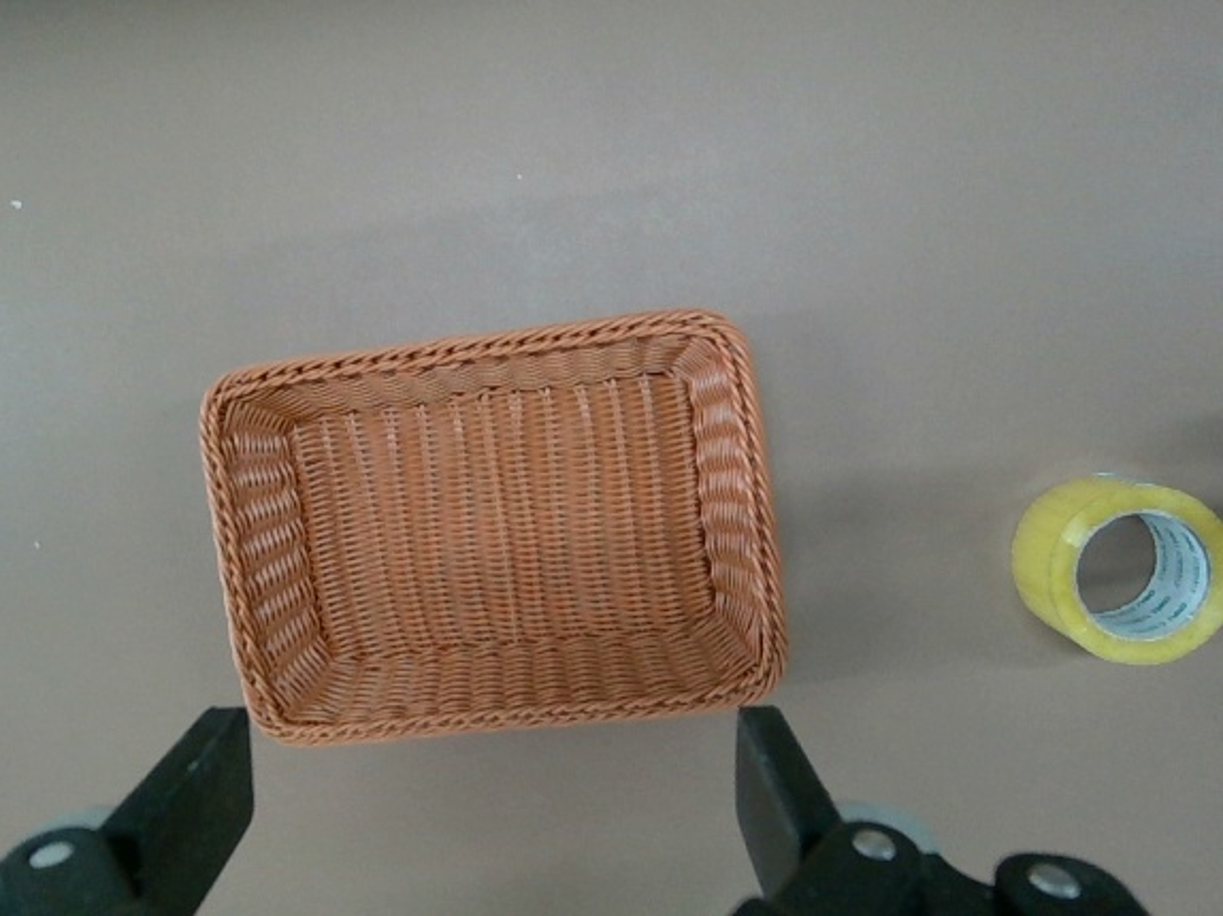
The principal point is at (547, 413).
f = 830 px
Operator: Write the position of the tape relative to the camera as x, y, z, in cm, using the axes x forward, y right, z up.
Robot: [51.3, 39.2, -12.7]
